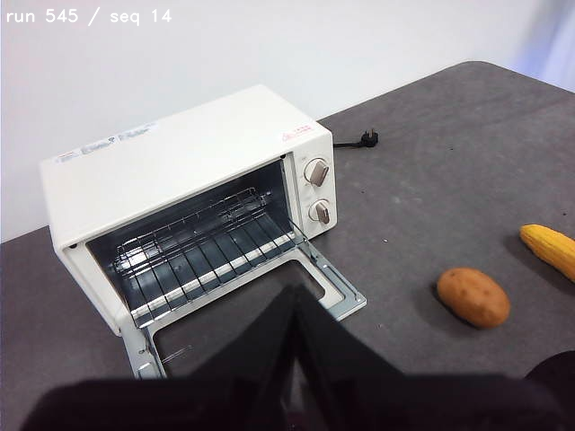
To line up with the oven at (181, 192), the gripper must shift left.
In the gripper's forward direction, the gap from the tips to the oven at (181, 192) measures 13.8 inches.
